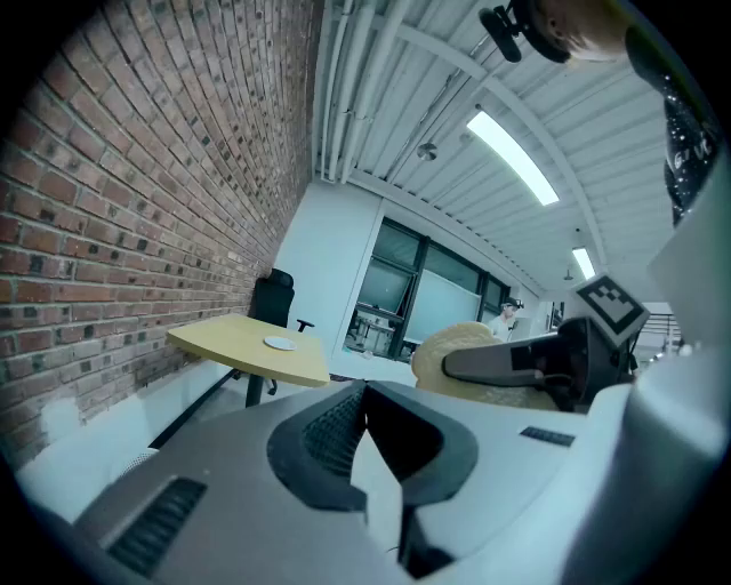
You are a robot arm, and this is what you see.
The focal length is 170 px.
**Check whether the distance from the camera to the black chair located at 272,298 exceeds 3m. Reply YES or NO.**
NO.

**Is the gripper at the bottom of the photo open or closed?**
The gripper's fingers are nearly closed, with their tips separated by a gap.

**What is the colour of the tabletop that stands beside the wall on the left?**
The tabletop is yellow.

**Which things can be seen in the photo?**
The view includes a brick wall, a table with a round white object on it, an office chair, windows, ceiling lights, people, a black-and-white square marker and gripper fingers.

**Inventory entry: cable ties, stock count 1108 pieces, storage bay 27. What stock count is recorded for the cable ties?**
1108 pieces

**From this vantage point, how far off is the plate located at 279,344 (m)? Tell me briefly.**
Its depth is about 0.72m.

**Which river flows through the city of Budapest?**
The Danube

